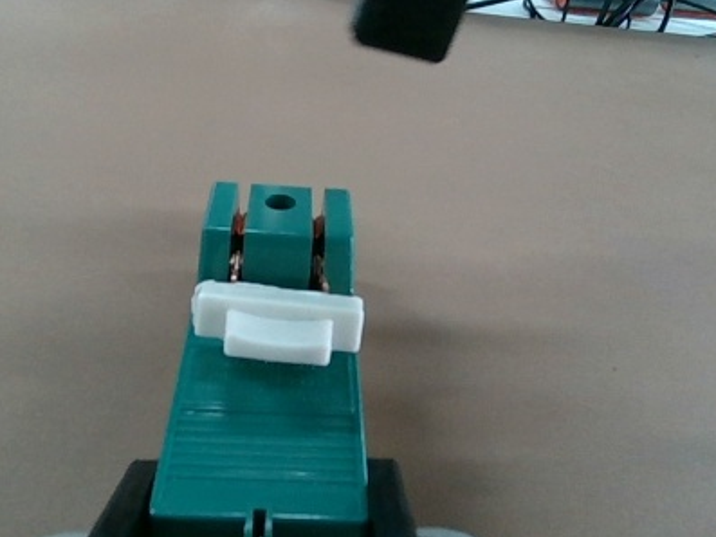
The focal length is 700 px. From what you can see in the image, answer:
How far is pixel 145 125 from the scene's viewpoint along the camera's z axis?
1.074 feet

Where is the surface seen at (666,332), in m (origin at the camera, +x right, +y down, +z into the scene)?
(0.106, 0.022, 0.250)

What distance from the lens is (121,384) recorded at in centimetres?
19.4

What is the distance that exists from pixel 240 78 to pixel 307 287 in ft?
0.80

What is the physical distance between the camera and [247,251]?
0.18m

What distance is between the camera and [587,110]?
0.42 metres

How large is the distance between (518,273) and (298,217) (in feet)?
0.37

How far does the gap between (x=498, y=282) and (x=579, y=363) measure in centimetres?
4.4

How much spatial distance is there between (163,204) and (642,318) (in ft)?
0.60

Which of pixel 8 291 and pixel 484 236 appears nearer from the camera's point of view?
pixel 8 291

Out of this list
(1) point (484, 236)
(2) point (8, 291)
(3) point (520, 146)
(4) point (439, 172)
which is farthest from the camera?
(3) point (520, 146)

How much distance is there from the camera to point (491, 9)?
61.2cm

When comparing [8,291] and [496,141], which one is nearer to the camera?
[8,291]

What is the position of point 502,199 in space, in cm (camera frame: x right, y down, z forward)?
(6.3, -3.1, 31.4)

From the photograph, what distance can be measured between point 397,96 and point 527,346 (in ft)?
0.69

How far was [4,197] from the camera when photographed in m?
0.26

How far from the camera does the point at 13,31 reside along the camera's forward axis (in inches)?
16.06

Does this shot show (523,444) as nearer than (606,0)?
Yes

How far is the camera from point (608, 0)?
0.64 meters

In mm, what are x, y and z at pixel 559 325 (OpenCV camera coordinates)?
(68, 19, 244)

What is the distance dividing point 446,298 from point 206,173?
0.12 m

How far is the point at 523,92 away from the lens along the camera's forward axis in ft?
1.42

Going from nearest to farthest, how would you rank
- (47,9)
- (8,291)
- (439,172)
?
(8,291) → (439,172) → (47,9)
